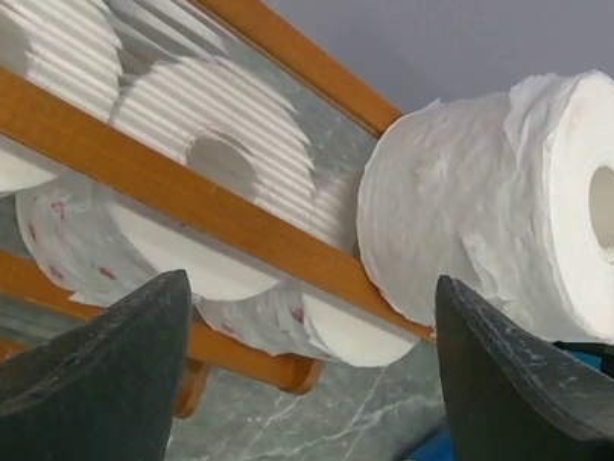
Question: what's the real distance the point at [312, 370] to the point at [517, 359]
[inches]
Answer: 14.6 inches

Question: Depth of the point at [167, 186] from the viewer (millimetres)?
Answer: 256 millimetres

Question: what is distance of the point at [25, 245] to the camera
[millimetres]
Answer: 353 millimetres

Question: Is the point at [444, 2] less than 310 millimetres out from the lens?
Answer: No

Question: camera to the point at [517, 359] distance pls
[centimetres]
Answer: 9.4 centimetres

